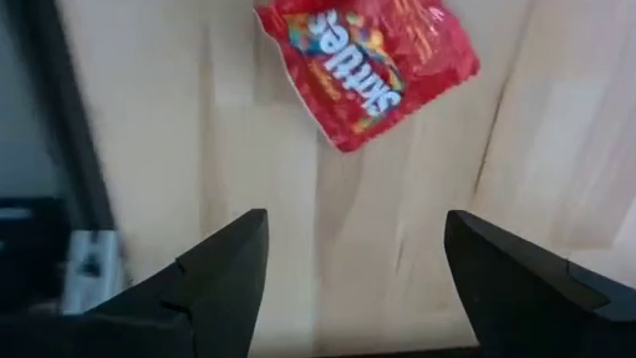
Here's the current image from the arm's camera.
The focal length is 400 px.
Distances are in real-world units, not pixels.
[INFO] Distance (point (66, 131), point (539, 67)): 0.216 m
[INFO] Distance (point (167, 87), point (105, 209)): 0.074 m
[INFO] Distance (point (235, 285), point (486, 296)): 0.052 m
[INFO] point (539, 67) depth from viewpoint: 0.178 m
[INFO] distance camera to point (313, 21): 0.142 m
